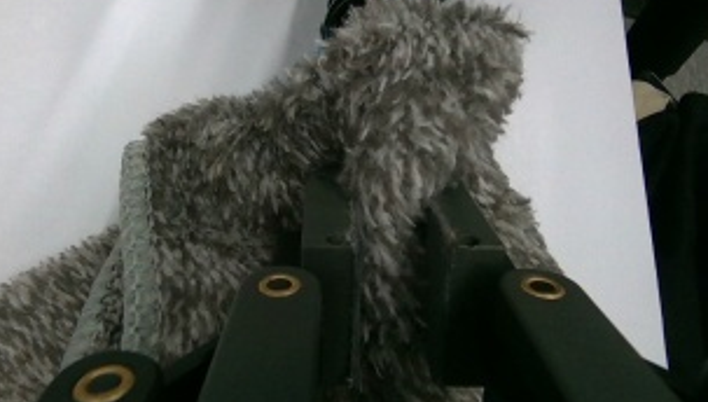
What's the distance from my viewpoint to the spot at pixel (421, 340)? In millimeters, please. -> 89 millimeters
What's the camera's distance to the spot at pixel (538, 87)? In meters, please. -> 0.199 meters
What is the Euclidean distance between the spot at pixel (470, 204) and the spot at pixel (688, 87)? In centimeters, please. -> 131.3 centimeters
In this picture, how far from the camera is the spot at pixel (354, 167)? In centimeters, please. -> 9.4 centimeters
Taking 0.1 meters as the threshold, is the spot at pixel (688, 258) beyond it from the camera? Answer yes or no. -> yes
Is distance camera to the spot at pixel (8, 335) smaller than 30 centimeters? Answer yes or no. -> yes
